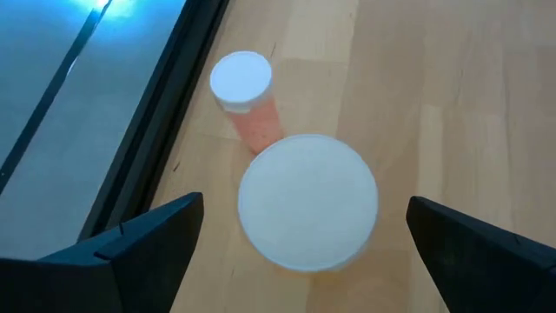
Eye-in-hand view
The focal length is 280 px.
(1) depth from camera for the spot at (387, 80)
A. 17.7 cm B. 27.8 cm C. 43.7 cm D. 11.2 cm
Solution: A
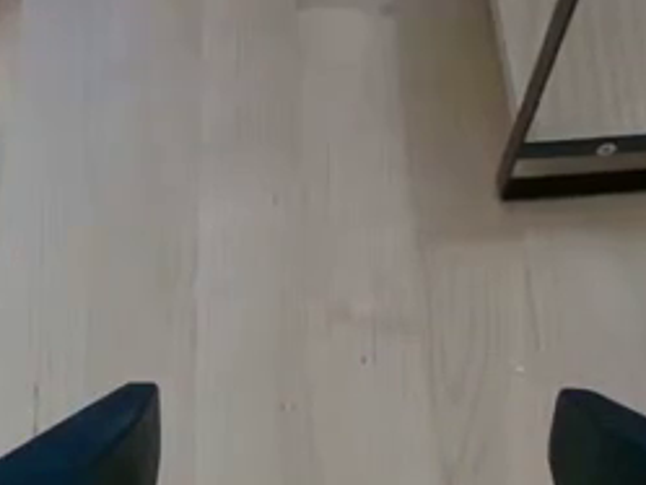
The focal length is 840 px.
(2) depth from camera for the spot at (206, 219)
A. 8.2 cm B. 22.6 cm C. 37.5 cm D. 13.6 cm
Solution: C
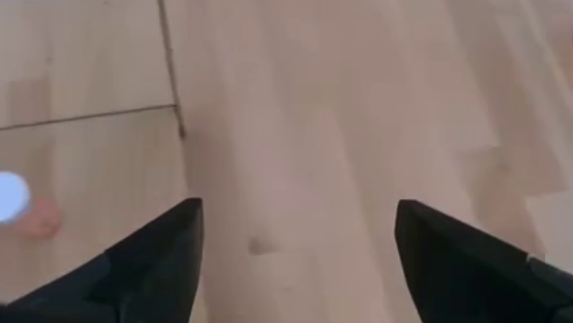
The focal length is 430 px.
(3) depth from camera for the spot at (487, 257)
A. 7.7 cm B. 15.1 cm
Solution: A
